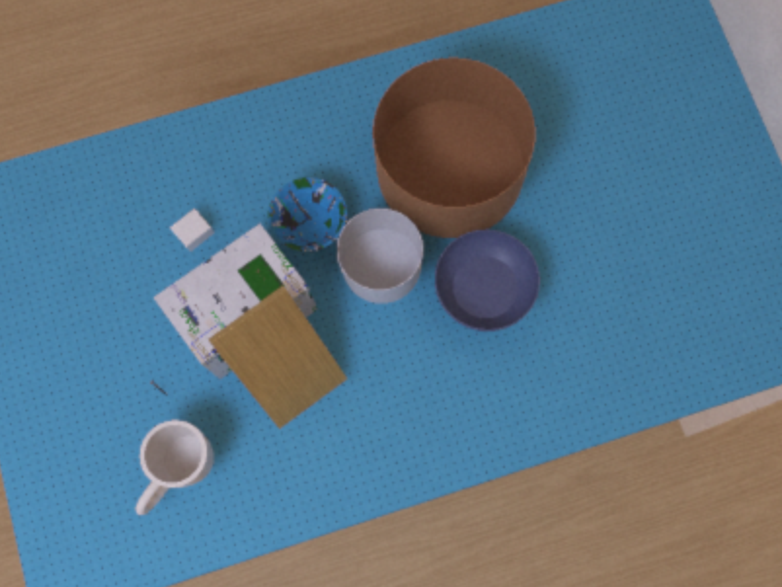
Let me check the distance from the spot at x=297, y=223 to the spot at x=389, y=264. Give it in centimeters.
12.1
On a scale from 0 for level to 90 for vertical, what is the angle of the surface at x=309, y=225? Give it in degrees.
0
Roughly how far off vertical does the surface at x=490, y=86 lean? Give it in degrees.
0
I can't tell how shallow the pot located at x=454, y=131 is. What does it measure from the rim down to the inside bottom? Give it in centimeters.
9.6
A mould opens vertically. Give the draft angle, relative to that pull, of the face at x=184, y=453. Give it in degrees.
90
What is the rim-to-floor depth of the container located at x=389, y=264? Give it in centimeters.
5.9
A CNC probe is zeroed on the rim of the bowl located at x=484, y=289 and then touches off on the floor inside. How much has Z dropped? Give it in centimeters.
3.1
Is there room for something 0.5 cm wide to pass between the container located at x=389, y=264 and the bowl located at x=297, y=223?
yes
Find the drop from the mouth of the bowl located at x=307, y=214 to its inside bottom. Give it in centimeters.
2.7
